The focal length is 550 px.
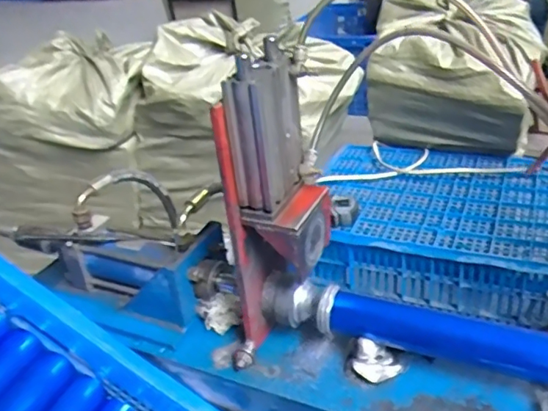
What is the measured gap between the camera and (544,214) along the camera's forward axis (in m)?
1.087

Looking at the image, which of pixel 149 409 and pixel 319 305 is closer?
pixel 319 305

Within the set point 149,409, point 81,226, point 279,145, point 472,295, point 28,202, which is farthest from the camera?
point 28,202

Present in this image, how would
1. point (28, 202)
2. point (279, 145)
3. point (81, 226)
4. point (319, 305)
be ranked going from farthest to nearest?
point (28, 202) → point (81, 226) → point (319, 305) → point (279, 145)

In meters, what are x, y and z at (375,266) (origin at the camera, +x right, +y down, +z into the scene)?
(0.204, 0.124, 1.106)

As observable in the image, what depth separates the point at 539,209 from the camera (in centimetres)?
110.2

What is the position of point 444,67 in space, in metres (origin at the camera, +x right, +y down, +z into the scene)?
(0.364, -0.295, 1.167)

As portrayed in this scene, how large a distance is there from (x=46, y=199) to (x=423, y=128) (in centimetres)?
98.5

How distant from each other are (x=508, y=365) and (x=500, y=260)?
43.3 cm

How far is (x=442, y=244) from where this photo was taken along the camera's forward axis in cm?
104.6

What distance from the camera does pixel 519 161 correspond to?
1289 mm

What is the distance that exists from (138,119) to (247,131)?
0.678 m

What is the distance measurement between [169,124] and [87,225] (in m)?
0.371

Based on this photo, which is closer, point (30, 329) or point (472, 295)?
point (30, 329)

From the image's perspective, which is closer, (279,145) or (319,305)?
(279,145)

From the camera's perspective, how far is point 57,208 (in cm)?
141.3

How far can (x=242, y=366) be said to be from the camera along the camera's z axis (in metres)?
0.650

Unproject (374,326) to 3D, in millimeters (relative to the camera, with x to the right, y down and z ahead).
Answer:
(117, 141, 637)

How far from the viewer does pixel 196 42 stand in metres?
1.200

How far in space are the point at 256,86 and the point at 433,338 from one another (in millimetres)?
350

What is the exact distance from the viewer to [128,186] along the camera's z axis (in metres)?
1.241

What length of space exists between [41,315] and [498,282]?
772mm

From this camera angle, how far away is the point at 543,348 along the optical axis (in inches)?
21.92
